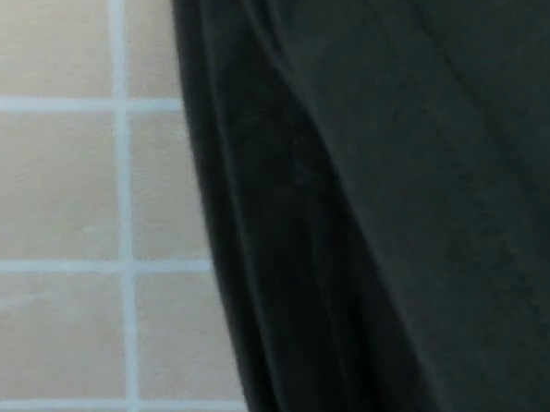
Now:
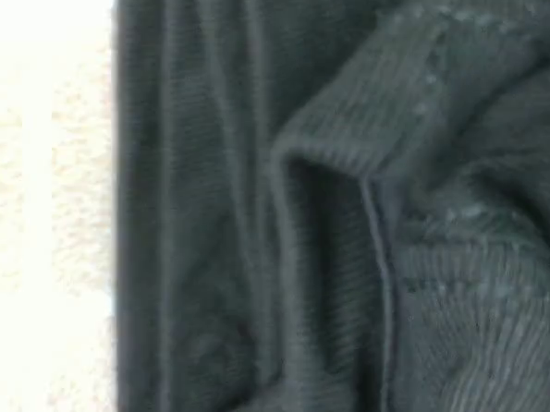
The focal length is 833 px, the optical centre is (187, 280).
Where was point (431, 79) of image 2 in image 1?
out of view
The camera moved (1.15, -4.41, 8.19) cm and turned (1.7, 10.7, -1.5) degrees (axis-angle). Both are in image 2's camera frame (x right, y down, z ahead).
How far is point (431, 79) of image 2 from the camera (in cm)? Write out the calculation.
Match in image 1: out of view, so can't triangulate
Depth by eye ≈ 9.9 cm
